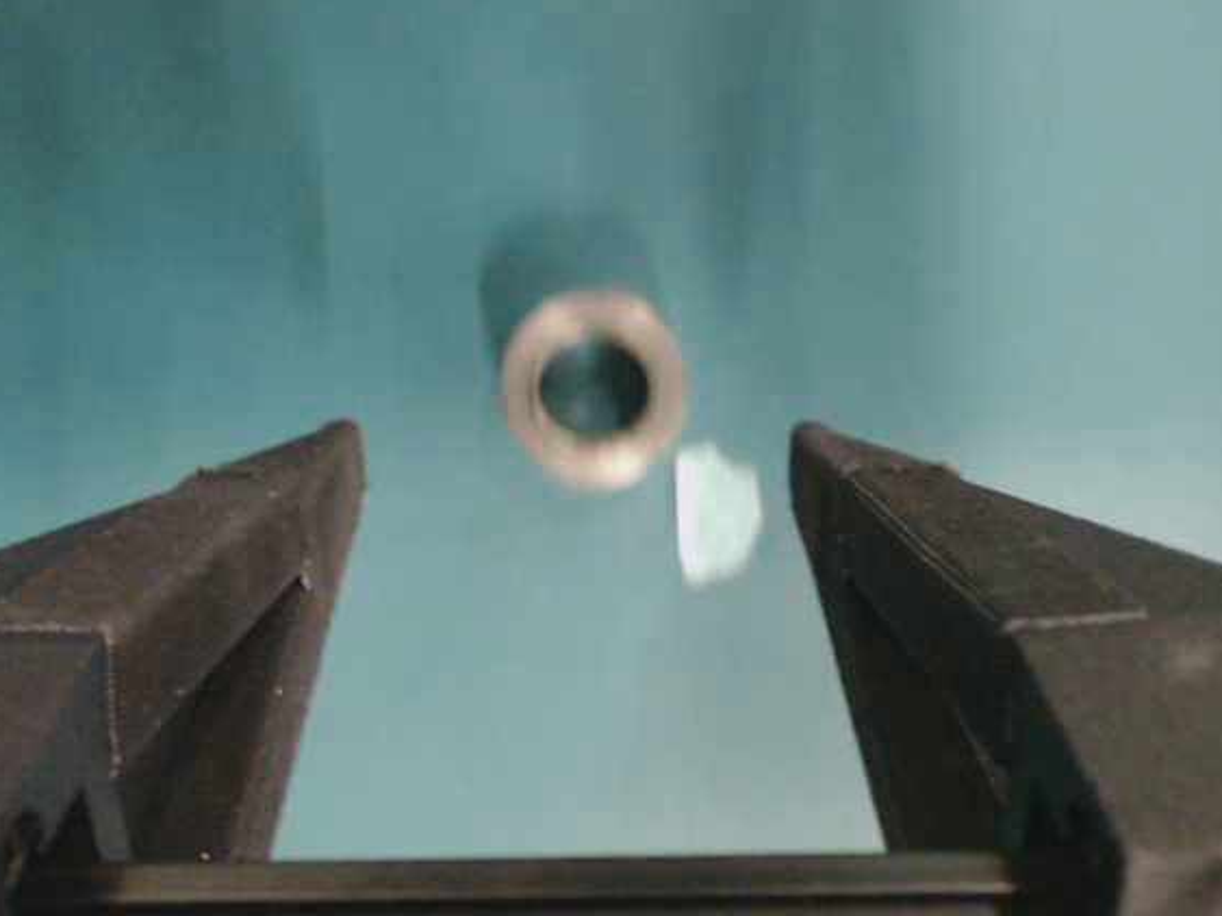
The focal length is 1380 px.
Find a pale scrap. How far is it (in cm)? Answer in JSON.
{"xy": [713, 513], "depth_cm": 19.5}
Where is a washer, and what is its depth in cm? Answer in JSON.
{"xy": [593, 387], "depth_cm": 18.5}
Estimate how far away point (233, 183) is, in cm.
18.9
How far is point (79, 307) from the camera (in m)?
0.191
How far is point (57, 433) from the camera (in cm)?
19.4
